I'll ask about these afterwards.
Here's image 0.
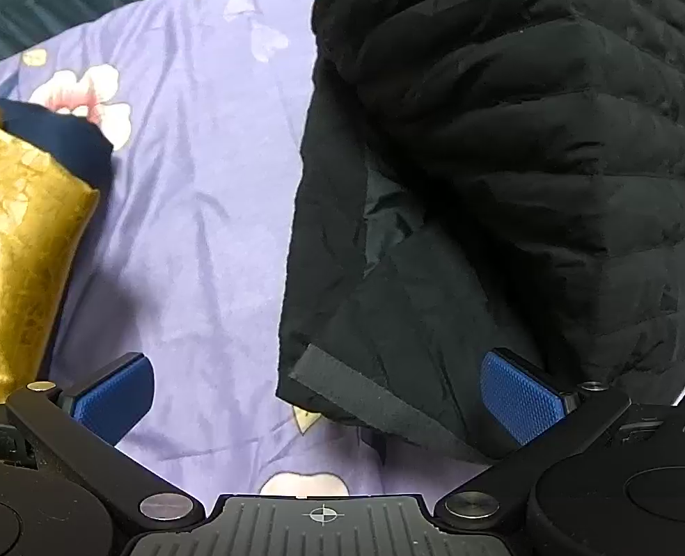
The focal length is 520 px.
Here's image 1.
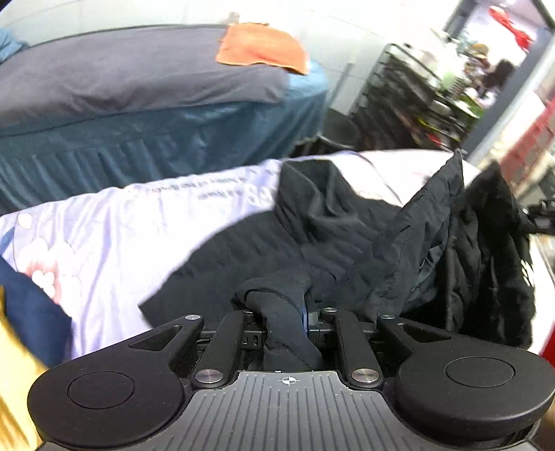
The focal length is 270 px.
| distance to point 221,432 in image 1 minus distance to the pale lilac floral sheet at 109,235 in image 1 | -29.6 cm. |
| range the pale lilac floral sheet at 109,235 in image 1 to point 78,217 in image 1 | 7.3 cm. |
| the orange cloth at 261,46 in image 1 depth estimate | 70.4 cm. |
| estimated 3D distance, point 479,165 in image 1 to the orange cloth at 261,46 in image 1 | 218.7 cm. |
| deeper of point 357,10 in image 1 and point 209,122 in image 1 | Point 357,10 in image 1. |
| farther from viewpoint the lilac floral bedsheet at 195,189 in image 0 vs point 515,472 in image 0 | The lilac floral bedsheet at 195,189 in image 0. |
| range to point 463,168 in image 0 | 19.5 cm. |
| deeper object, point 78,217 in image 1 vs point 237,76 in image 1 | Point 237,76 in image 1. |
